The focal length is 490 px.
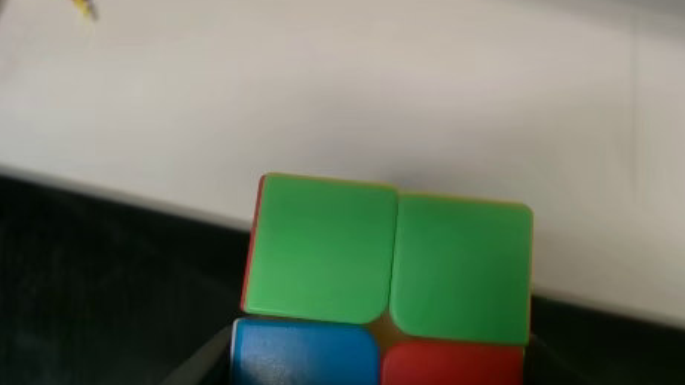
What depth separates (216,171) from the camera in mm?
189

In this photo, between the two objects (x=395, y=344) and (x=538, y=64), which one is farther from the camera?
(x=538, y=64)

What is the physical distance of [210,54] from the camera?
0.684ft

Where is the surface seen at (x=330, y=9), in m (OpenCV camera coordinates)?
(-0.005, -0.084, 0.223)

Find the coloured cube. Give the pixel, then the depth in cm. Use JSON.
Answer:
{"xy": [382, 268], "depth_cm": 9.0}

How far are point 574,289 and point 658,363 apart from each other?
0.431ft

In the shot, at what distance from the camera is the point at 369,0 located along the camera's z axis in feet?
0.742

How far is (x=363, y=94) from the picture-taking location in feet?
0.681

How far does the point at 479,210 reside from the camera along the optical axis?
0.301 feet

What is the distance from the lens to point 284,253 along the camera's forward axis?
9.1 centimetres

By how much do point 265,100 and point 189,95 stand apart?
0.030 metres

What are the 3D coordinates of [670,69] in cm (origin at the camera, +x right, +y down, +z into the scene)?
(16.3, -6.2, 22.9)

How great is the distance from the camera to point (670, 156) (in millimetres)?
211

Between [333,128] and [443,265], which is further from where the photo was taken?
[333,128]

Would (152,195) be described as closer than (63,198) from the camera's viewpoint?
Yes

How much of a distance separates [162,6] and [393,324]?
0.609 ft

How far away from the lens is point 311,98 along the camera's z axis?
0.671 feet

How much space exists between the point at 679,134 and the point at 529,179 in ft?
0.274
